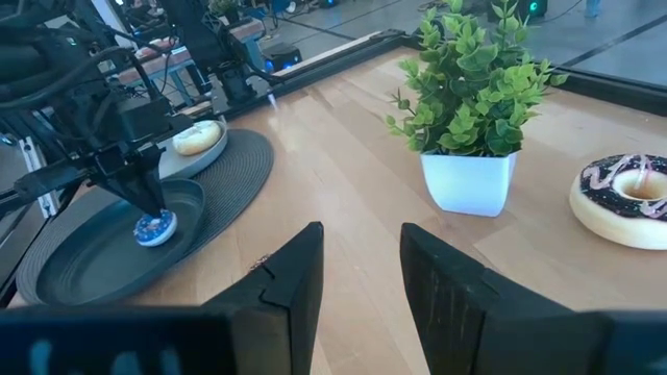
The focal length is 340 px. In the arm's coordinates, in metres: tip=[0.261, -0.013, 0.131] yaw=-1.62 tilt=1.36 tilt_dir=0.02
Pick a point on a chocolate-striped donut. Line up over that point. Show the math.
Chocolate-striped donut: pixel (625, 198)
Where the gripper would land: below the image
Gap right in the image ≈ 0.161 m
Gap up in the image ≈ 0.105 m
Image right, in the arm's axes = (cos(yaw), sin(yaw)) = (cos(-1.62), sin(-1.62)) = (-0.049, -0.999)
Image up, in the arm's axes = (-sin(yaw), cos(yaw)) = (0.999, -0.049)
Move = gap right × image right + gap up × image up = 0.161 × (-0.049, -0.999) + 0.105 × (0.999, -0.049) = (0.097, -0.166) m
Target = tip + move = (0.261, -0.013) + (0.097, -0.166) = (0.358, -0.179) m
Distance to move = √(0.097² + (-0.166)²) = 0.192 m
Lined up to begin with (within 0.02 m)? 0.192 ≥ 0.02, so no
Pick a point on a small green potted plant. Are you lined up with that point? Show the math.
Small green potted plant: pixel (474, 104)
Where the gripper would land: below the image
Gap right in the image ≈ 0.078 m
Gap up in the image ≈ 0.139 m
Image right, in the arm's axes = (cos(yaw), sin(yaw)) = (cos(-1.62), sin(-1.62)) = (-0.049, -0.999)
Image up, in the arm's axes = (-sin(yaw), cos(yaw)) = (0.999, -0.049)
Move = gap right × image right + gap up × image up = 0.078 × (-0.049, -0.999) + 0.139 × (0.999, -0.049) = (0.135, -0.085) m
Target = tip + move = (0.261, -0.013) + (0.135, -0.085) = (0.396, -0.098) m
Distance to move = √(0.135² + (-0.085)²) = 0.160 m
Lined up (within 0.02 m)? 0.160 ≥ 0.02, so no
